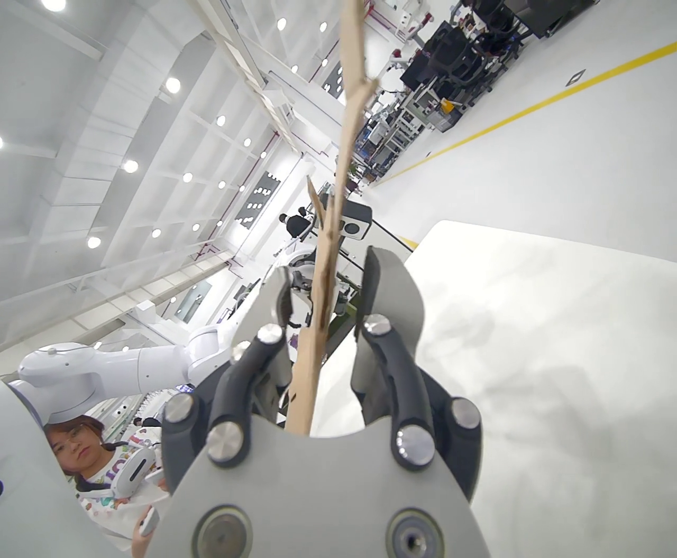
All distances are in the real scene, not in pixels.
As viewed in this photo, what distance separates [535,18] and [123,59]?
15.980 feet

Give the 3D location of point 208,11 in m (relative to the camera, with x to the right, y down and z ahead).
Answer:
(-1.778, -3.620, 3.255)

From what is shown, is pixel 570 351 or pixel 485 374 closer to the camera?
pixel 570 351

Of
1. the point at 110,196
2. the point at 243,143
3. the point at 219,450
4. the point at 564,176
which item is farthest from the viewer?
the point at 243,143

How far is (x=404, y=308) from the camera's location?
9.1cm

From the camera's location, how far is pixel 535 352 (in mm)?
238

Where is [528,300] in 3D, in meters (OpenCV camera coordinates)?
(0.225, 0.039, 0.279)

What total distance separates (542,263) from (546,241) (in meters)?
0.04

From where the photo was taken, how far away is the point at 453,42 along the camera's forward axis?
8.570ft

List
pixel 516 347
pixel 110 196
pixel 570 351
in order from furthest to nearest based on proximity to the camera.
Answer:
pixel 110 196 → pixel 516 347 → pixel 570 351

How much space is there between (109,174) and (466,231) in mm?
5445

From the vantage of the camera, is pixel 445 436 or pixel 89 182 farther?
pixel 89 182

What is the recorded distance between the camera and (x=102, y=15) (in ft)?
8.41

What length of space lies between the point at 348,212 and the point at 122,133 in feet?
17.05

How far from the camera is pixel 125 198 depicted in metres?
4.29

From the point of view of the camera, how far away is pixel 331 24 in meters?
5.52

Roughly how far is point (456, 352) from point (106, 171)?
547.4 cm

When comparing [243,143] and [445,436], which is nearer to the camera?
[445,436]

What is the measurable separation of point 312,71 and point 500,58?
175.62 inches

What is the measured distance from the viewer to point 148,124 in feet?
13.21

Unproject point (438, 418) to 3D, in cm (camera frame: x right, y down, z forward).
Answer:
(2.9, 4.2, 6.7)

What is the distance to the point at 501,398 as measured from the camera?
240 mm

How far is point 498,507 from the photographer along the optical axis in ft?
0.60
